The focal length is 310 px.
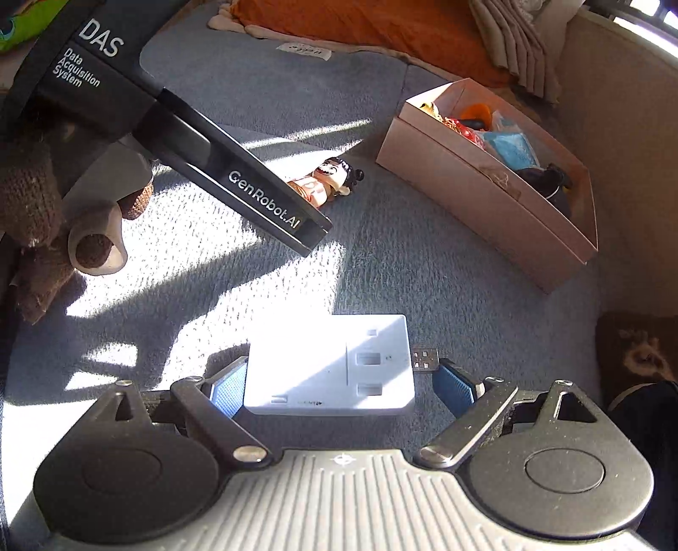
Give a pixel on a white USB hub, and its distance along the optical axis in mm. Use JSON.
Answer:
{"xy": [331, 373], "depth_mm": 122}

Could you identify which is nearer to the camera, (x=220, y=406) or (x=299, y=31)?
(x=220, y=406)

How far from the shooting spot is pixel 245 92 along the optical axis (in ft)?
0.992

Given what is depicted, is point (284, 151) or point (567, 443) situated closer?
point (567, 443)

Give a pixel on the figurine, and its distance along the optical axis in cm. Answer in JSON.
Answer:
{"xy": [326, 180], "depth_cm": 22.2}

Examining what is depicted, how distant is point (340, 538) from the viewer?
3.6cm

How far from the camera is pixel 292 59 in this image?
0.389 meters

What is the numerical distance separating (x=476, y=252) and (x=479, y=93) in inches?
9.26

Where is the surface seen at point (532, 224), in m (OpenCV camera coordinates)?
(0.148, -0.049, 0.215)

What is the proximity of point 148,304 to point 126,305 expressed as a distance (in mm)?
15

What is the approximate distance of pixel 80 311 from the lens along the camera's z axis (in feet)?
0.475

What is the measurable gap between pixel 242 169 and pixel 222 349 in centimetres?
10.5

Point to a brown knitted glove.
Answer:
(26,199)

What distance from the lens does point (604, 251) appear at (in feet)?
1.032

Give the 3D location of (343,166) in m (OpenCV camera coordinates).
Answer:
(0.000, -0.089, 0.226)

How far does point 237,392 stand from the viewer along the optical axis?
0.371ft

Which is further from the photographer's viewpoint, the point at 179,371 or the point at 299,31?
the point at 299,31

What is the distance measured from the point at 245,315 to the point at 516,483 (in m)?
0.160

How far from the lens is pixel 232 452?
5.6 cm

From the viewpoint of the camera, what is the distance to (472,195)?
235 millimetres
